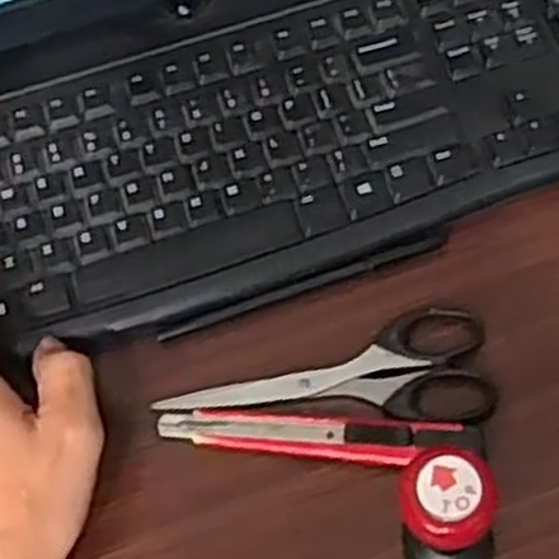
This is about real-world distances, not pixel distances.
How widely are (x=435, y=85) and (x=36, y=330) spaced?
0.236 metres

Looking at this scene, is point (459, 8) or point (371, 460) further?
point (459, 8)

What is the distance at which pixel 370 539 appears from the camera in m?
0.408

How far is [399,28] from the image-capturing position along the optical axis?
20.40 inches

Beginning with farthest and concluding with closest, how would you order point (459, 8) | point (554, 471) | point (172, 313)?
point (459, 8)
point (172, 313)
point (554, 471)

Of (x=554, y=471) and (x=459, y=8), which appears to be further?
(x=459, y=8)

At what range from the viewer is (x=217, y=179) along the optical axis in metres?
0.490

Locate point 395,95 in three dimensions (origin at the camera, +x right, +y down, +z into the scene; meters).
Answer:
(0.061, -0.096, 0.497)

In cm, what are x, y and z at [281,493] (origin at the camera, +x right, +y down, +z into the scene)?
(0.1, 9.3, 42.4)

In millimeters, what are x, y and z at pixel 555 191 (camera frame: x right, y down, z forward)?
(139, -44, 474)

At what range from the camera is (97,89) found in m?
0.523

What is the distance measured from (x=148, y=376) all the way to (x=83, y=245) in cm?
7.5

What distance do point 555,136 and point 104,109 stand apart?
237 millimetres

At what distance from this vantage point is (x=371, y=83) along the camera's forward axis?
50.3 centimetres

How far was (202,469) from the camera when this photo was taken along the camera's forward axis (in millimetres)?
434

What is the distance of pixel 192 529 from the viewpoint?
42.4 cm

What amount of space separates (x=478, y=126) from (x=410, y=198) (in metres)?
0.053

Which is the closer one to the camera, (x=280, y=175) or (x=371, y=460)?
(x=371, y=460)

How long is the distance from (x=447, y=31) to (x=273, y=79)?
0.098 metres

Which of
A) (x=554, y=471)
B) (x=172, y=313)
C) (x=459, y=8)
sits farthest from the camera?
(x=459, y=8)

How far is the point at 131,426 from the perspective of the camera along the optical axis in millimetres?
454

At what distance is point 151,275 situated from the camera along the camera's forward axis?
1.562 feet

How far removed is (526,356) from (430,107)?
13.9cm
